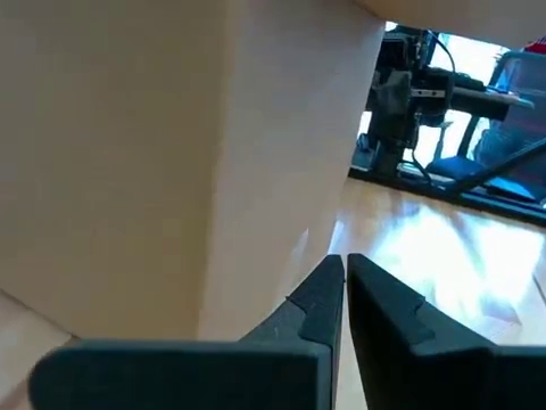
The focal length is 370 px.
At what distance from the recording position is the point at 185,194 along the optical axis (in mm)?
191

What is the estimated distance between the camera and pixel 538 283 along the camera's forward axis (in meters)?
0.432

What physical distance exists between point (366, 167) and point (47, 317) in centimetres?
57.7

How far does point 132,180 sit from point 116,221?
0.032m

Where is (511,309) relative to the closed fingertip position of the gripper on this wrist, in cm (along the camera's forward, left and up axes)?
(26.5, -23.8, -9.3)

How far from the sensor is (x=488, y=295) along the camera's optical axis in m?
0.393

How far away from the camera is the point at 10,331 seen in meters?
0.273

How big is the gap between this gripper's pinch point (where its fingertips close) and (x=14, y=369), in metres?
0.242

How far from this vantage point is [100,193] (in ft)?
0.715

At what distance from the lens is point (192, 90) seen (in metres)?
0.168

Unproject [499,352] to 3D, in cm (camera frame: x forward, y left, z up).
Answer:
(3.2, -2.1, -1.4)

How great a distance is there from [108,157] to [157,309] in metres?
0.094

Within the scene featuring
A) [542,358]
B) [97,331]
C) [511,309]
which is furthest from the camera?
[511,309]

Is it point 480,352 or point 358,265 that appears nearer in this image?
point 480,352

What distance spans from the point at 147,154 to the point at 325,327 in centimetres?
15.5

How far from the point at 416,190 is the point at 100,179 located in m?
0.596

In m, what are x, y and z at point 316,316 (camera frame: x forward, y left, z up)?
(0.067, -0.008, -0.020)

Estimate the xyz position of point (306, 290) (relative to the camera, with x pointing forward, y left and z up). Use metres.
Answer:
(0.079, -0.007, -0.019)

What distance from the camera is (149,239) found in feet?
0.704

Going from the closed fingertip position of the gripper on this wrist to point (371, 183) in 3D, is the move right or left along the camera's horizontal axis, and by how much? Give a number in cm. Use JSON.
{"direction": "right", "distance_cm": 16.8}

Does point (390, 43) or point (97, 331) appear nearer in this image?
point (97, 331)

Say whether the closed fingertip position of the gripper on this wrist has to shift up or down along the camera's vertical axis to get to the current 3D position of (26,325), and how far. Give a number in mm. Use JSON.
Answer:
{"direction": "down", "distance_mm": 66}

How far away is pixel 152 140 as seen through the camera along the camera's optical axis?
0.187 metres

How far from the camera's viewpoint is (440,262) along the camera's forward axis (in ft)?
1.462

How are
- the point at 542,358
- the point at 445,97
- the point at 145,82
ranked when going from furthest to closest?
the point at 445,97 → the point at 145,82 → the point at 542,358

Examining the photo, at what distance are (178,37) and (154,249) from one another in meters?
0.114

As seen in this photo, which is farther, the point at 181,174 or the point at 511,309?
the point at 511,309
